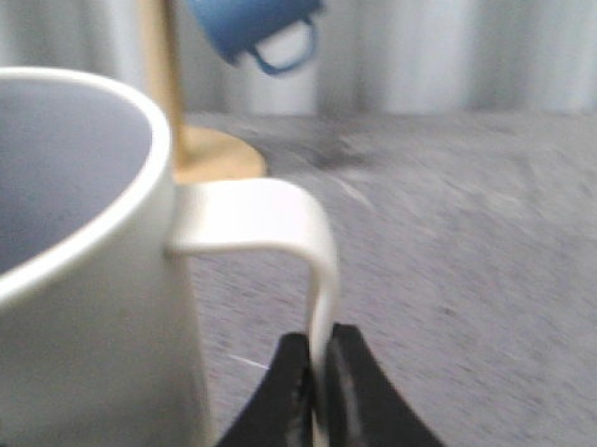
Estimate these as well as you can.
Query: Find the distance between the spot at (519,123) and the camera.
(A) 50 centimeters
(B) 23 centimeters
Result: A
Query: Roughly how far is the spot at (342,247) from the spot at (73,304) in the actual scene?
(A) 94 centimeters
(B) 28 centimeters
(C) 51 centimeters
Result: B
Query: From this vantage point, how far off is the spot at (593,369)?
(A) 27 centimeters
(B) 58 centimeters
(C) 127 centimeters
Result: A
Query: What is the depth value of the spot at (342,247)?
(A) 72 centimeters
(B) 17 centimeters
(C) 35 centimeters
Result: C
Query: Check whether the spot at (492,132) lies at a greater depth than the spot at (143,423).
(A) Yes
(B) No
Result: A
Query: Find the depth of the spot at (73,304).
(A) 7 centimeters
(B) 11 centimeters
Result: A
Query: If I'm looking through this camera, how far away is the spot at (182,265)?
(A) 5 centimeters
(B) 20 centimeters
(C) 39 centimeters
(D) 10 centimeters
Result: D
